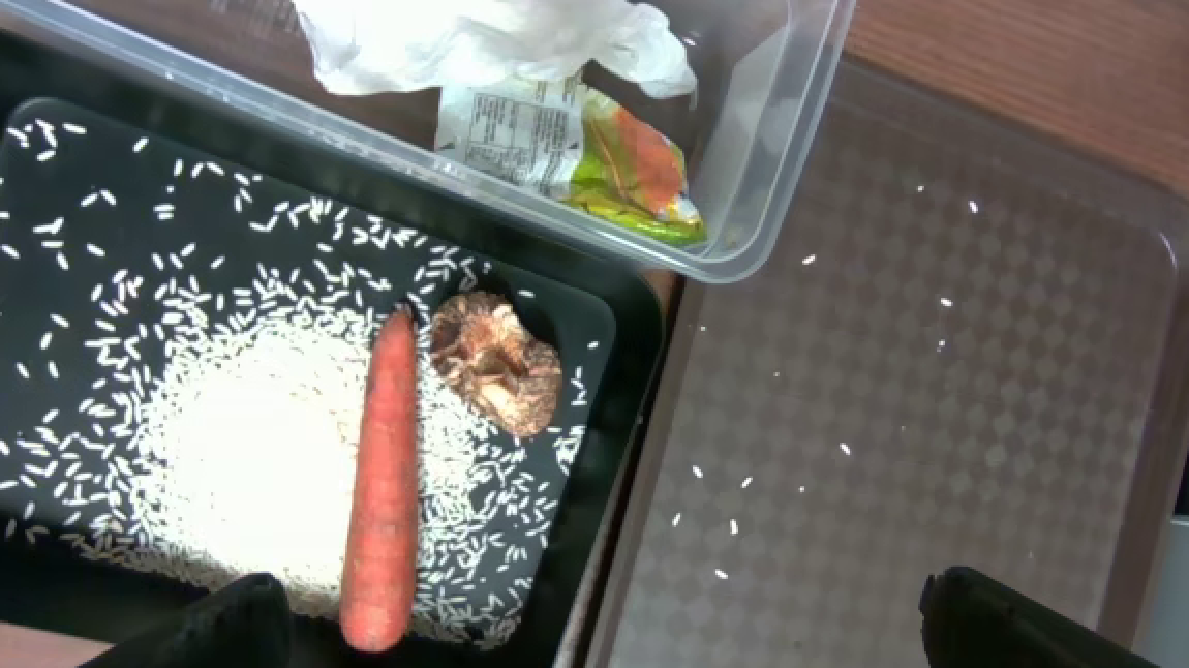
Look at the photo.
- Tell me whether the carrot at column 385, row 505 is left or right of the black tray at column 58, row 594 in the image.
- right
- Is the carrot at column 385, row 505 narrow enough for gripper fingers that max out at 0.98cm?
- no
